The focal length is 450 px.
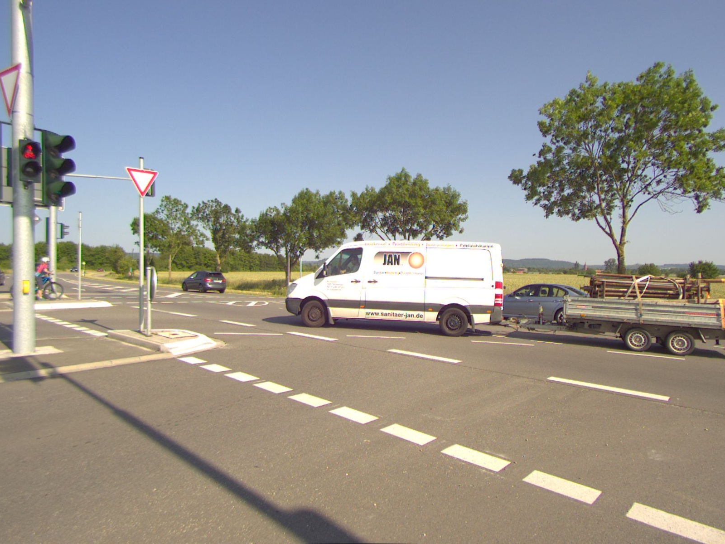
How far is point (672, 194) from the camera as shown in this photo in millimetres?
23271

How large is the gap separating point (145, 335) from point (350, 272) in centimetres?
521

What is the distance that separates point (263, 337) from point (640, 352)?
25.2 feet

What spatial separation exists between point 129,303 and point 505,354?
13.8 m

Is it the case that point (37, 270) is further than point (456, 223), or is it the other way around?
point (456, 223)

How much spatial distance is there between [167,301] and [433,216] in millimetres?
19049

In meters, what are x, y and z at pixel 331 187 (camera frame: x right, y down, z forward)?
(-3.02, -7.96, 43.97)

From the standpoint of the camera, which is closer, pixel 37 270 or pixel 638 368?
pixel 638 368

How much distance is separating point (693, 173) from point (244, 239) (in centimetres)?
3853

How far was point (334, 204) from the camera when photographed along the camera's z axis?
42.8 m

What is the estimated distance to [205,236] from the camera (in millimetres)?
65238

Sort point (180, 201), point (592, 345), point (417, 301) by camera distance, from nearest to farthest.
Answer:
1. point (592, 345)
2. point (417, 301)
3. point (180, 201)

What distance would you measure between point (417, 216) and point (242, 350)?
24075 mm

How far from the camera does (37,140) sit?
6.93 metres

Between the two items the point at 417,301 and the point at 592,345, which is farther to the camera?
the point at 417,301

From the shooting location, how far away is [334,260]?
11697mm

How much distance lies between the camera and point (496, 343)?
949 cm

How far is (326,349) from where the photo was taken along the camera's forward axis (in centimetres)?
801

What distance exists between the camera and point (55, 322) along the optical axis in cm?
1062

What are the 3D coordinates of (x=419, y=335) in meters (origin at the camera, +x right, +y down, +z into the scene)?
(1.35, 1.45, 10.57)

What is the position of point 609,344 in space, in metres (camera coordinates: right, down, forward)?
(5.55, 1.56, 9.97)

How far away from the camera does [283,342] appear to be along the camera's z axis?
852 cm

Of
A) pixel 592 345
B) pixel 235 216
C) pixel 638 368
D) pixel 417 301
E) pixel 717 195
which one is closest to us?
pixel 638 368
